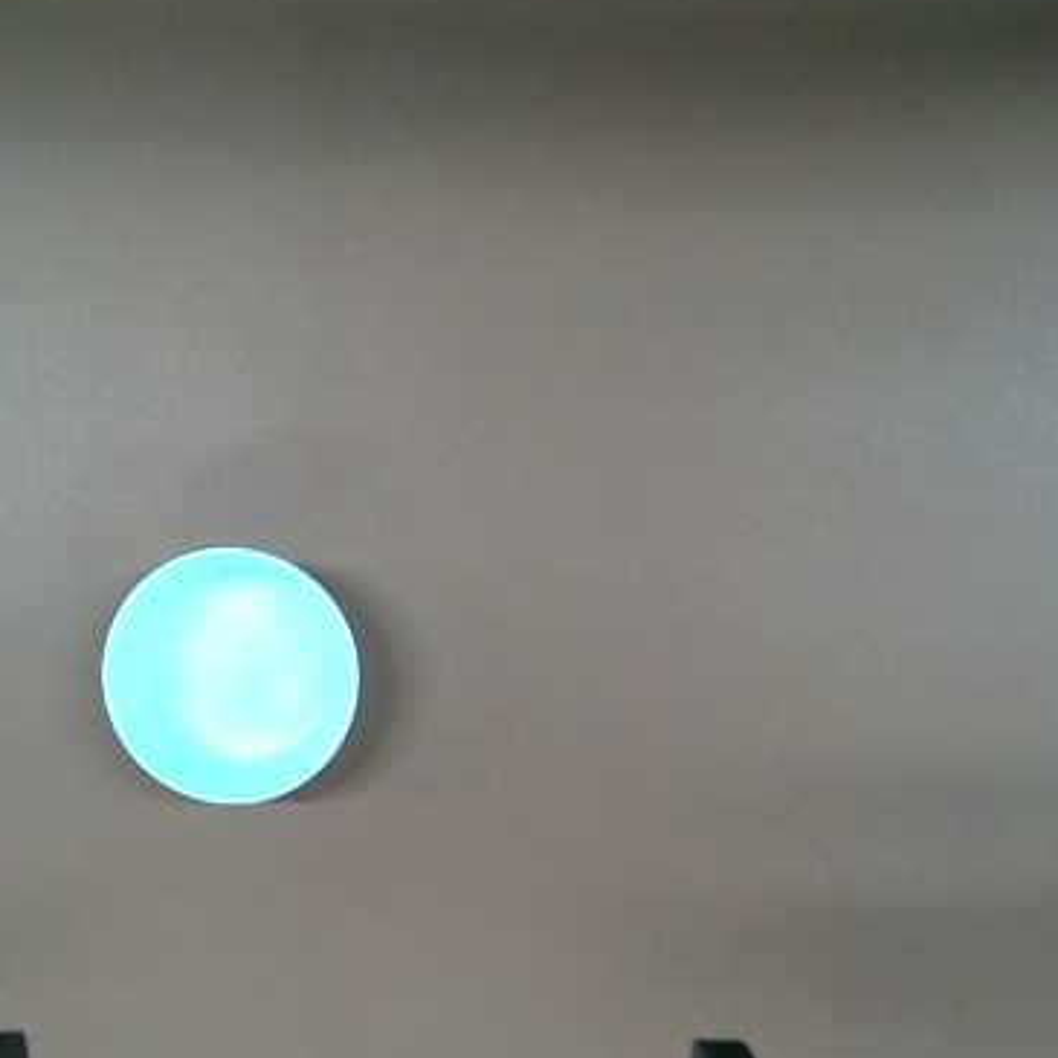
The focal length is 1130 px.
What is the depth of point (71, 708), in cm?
56.9
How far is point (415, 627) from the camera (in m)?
0.560
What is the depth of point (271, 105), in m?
0.540
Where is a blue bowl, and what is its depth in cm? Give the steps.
Location: (236, 676)
Edges: (100, 676), (360, 676)
Span in the image = 360 - 100 = 260 px
Actual span ~ 12.3 cm
Depth = focal length * actual span / span in the image = 1130 * 12.3 / 260 = 53.5 cm
